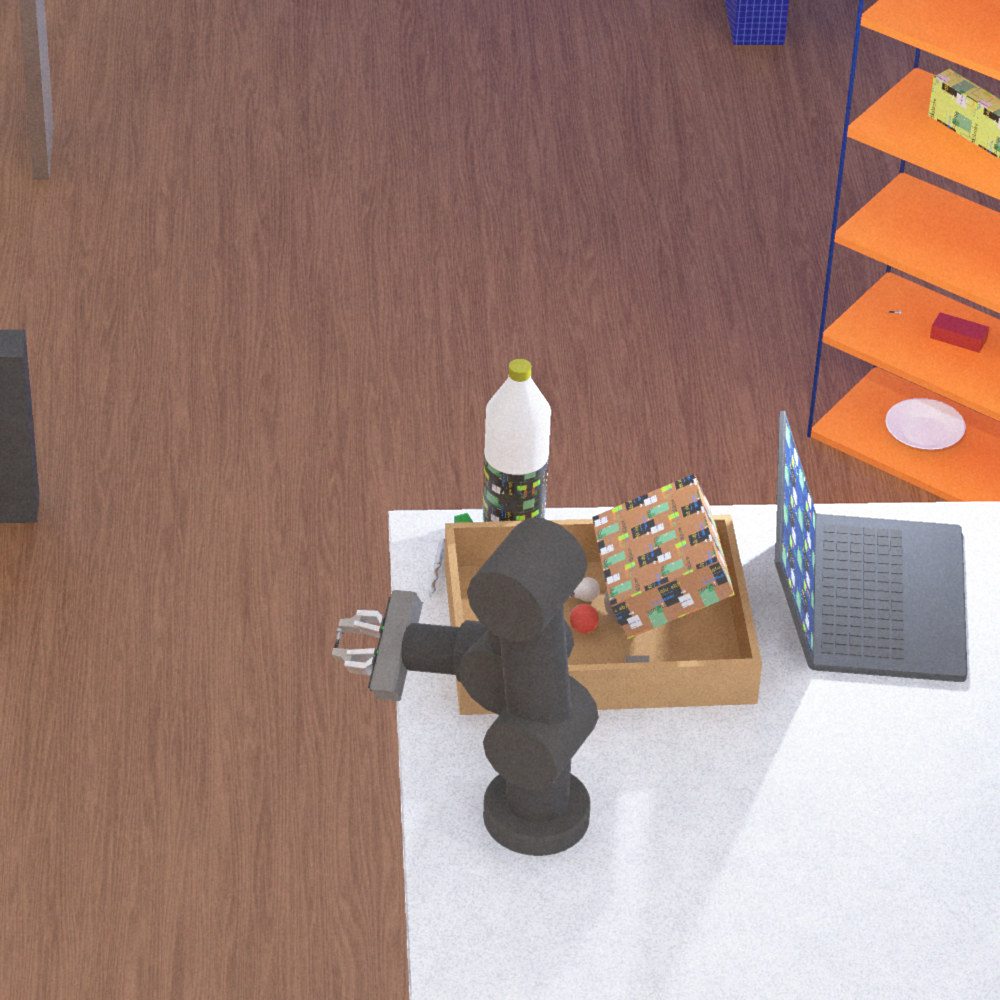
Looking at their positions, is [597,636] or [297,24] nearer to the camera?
[597,636]

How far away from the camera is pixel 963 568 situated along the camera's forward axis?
14.892ft

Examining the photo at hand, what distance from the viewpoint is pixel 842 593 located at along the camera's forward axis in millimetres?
4490

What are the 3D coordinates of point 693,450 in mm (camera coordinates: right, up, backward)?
(360, 92, -6036)

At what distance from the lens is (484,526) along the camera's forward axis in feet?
14.697

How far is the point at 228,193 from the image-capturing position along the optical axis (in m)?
6.603

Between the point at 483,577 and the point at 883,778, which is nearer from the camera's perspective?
the point at 483,577

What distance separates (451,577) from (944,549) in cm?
71.3

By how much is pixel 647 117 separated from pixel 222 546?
159.9 cm

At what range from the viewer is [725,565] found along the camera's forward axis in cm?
432.5

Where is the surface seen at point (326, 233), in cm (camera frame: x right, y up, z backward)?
(-34.9, 53.5, -651.0)

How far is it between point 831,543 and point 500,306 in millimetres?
1892

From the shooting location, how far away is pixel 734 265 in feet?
21.226

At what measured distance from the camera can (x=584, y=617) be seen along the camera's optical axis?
4402 millimetres

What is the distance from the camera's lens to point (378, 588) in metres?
5.727

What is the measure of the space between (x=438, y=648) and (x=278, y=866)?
1245 millimetres

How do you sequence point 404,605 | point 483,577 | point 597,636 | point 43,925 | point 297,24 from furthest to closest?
point 297,24 > point 43,925 > point 597,636 > point 404,605 > point 483,577
